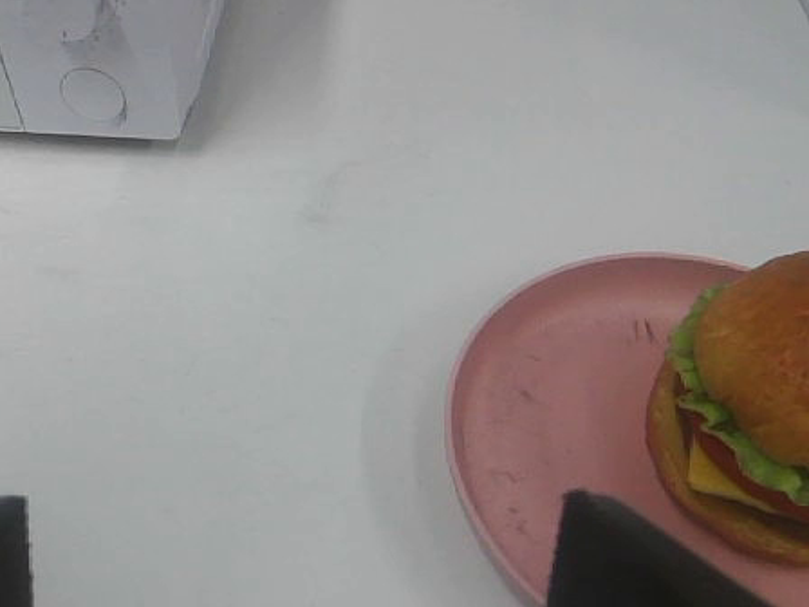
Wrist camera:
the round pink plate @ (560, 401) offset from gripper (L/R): Right by 13.1 cm.
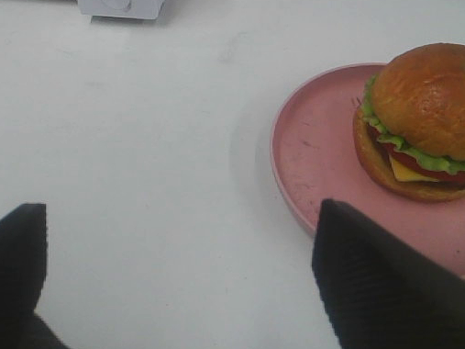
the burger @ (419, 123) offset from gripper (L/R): Right by 16.6 cm.
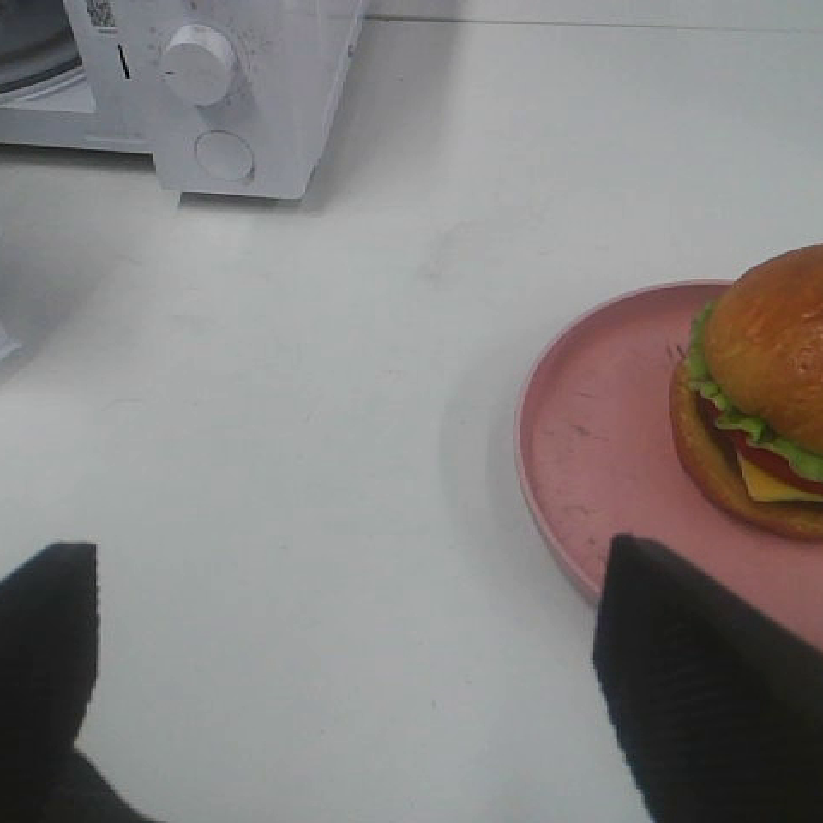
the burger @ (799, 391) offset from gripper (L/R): Right by 16.7 cm.
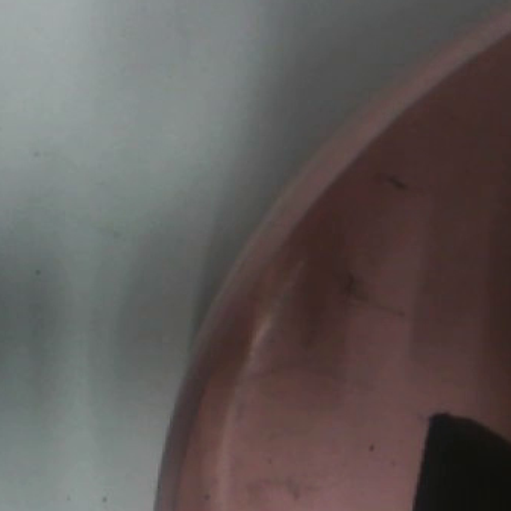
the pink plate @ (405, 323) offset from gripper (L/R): Right by 5.0 cm.
